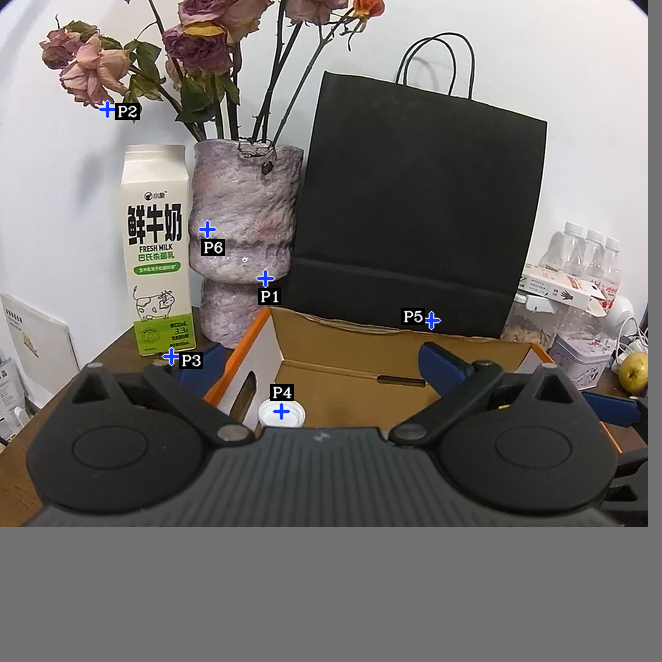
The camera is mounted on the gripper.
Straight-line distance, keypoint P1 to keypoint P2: 17.3 inches.
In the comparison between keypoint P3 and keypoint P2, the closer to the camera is keypoint P3.
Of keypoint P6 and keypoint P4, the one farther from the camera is keypoint P6.
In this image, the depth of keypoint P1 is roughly 12.5 inches.
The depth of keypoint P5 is 12.4 inches.
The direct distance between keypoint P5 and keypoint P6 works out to 10.1 inches.
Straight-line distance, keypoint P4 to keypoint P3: 6.2 inches.
